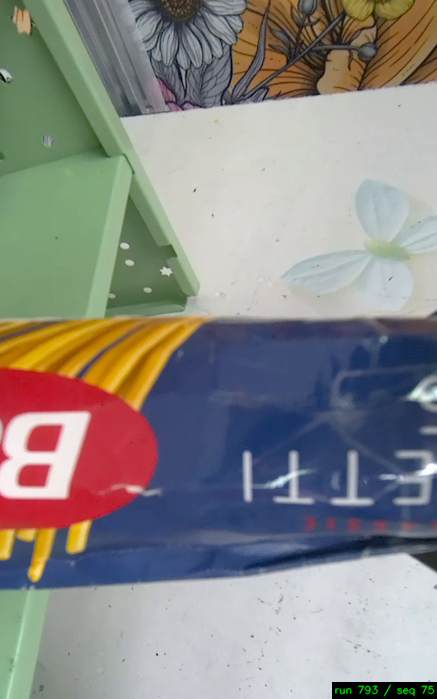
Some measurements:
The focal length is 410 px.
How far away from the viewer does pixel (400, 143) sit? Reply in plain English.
The camera sees pixel (400, 143) at a depth of 371 mm.

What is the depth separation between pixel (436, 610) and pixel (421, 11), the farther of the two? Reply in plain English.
Pixel (421, 11) is farther from the camera than pixel (436, 610) by 237 mm.

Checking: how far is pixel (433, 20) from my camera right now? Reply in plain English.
The estimated depth of pixel (433, 20) from the camera is 430 mm.

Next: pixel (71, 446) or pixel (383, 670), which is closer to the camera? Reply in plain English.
In this photo, of pixel (71, 446) and pixel (383, 670), the one closer to the camera is pixel (71, 446).

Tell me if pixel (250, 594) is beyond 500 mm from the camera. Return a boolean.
False

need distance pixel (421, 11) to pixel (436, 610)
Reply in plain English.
Measured in 3D, the distance from pixel (421, 11) to pixel (436, 610) is 468 mm.

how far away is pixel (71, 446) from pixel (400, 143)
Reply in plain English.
The distance from pixel (400, 143) to pixel (71, 446) is 382 mm.

